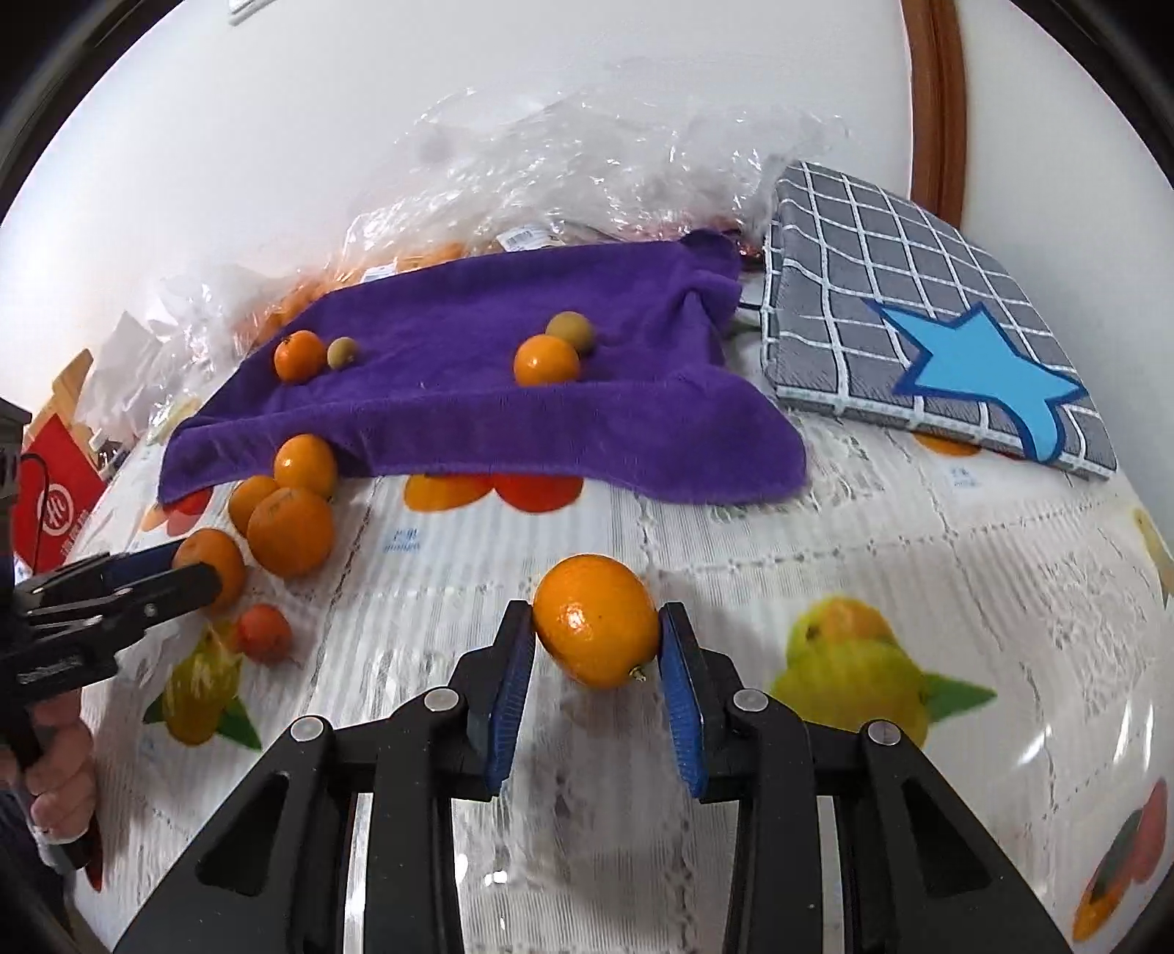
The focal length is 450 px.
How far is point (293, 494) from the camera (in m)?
0.156
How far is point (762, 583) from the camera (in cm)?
14.0
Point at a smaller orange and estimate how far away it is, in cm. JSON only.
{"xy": [544, 359], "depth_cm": 19.9}
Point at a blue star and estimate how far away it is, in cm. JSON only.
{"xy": [968, 356], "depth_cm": 18.6}
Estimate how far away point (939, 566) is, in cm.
13.1
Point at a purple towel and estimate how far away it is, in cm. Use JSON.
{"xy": [658, 422], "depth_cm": 15.5}
